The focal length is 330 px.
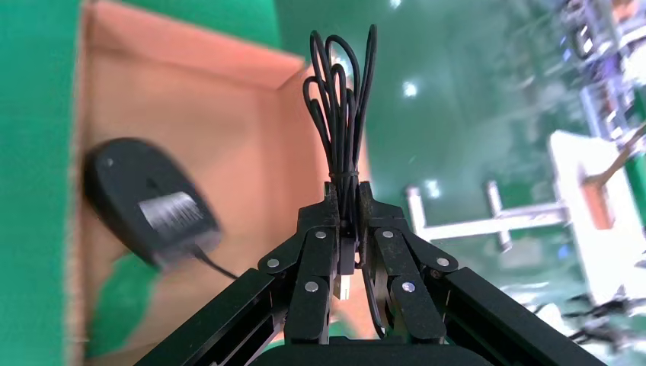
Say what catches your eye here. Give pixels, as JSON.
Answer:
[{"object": "bundled mouse cable", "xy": [343, 100]}]

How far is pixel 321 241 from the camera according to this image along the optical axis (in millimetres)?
110
